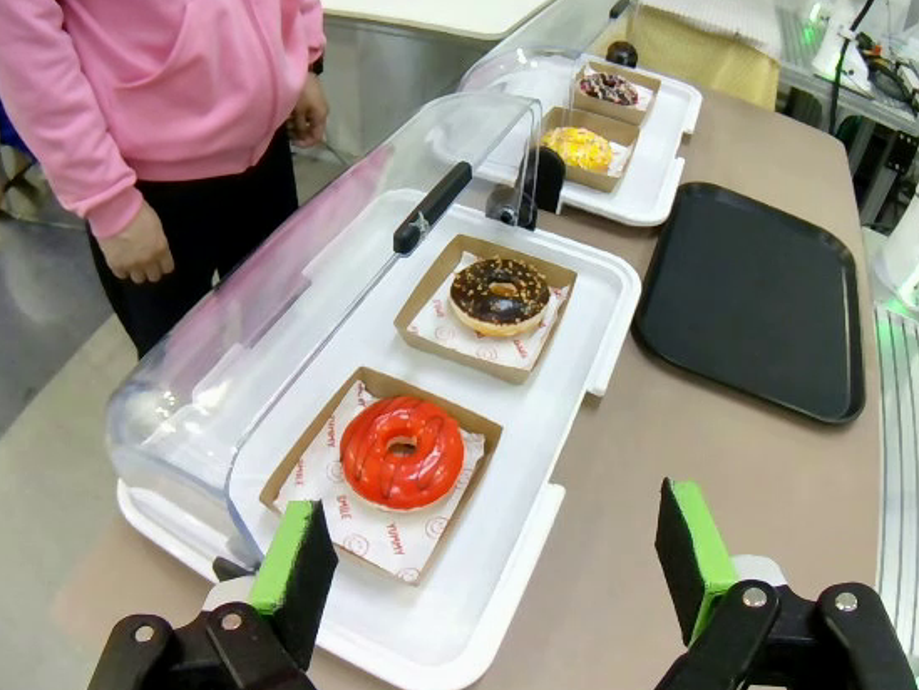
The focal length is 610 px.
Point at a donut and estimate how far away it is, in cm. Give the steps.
Pixel: (400, 447)
Edges: (340, 453), (464, 453)
Size in pixels = 464 - 340 = 124 px
Actual size ≈ 9.3 cm
Distance from the camera = focal length · actual size / size in pixels = 610 · 9.3 / 124 = 45.8 cm
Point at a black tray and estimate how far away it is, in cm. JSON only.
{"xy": [750, 303], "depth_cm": 61.6}
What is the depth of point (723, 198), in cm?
74.8
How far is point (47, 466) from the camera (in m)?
1.323
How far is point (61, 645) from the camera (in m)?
1.015
